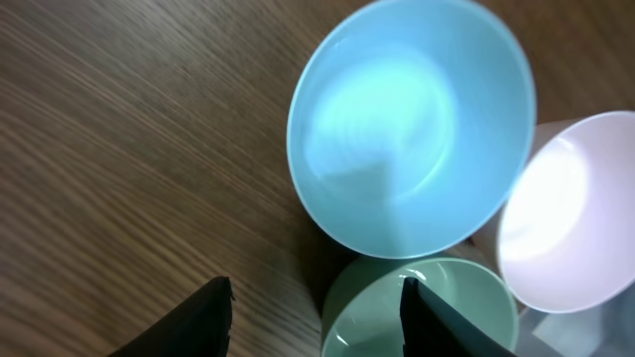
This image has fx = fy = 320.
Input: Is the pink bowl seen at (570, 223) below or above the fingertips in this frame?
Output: Above.
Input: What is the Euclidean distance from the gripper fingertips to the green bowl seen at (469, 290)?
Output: 152 mm.
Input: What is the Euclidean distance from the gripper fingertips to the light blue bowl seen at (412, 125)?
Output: 129 mm.
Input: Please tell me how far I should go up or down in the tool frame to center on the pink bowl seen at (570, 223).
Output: 55 mm down.
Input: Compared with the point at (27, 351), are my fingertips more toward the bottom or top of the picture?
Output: Top.
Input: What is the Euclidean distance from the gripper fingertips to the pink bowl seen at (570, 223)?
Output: 221 mm.
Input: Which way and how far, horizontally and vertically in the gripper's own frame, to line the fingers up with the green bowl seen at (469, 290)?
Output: 98 mm right, then 82 mm down.
